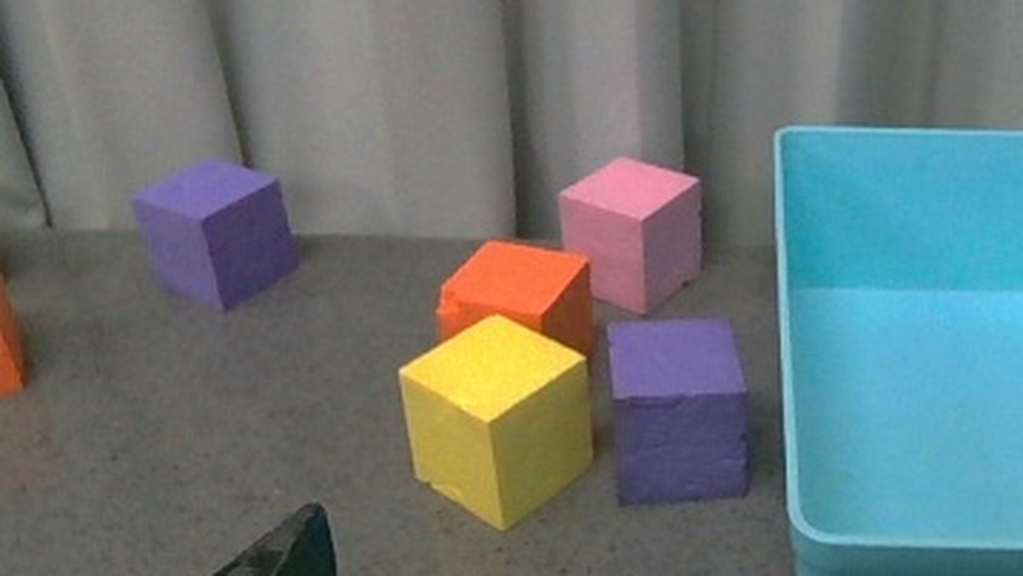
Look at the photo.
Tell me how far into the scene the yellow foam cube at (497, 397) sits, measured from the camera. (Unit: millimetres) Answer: roughly 477 mm
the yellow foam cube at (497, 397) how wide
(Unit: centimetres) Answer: roughly 9 cm
